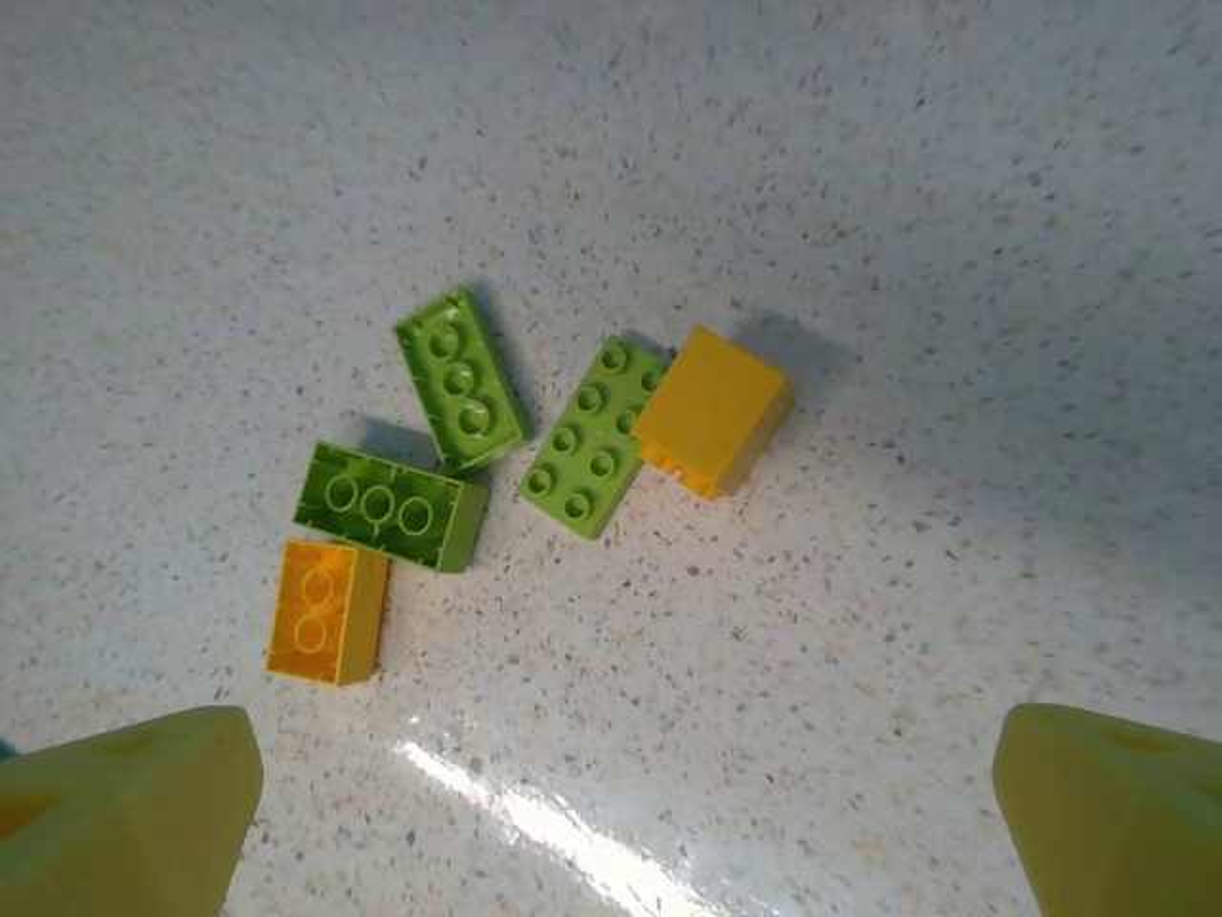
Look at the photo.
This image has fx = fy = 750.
If the orange lego at (715, 411) were nudged slightly to the left in the image, would the gap between it and the green brick at (478, 421) in the photo shrink?
yes
After the wrist spins the camera half a turn around its viewing axis, where would the orange lego at (715, 411) be relative to the green brick at (478, 421): right or left?
left
